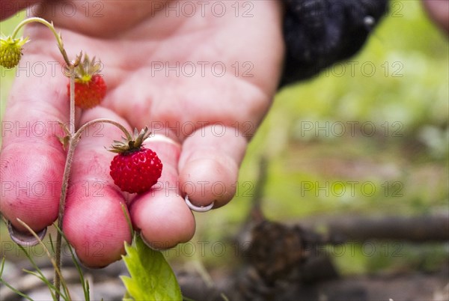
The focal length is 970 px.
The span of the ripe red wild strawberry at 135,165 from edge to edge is 12 mm.
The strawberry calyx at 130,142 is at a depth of 236 mm.
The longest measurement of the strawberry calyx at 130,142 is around 11 mm.
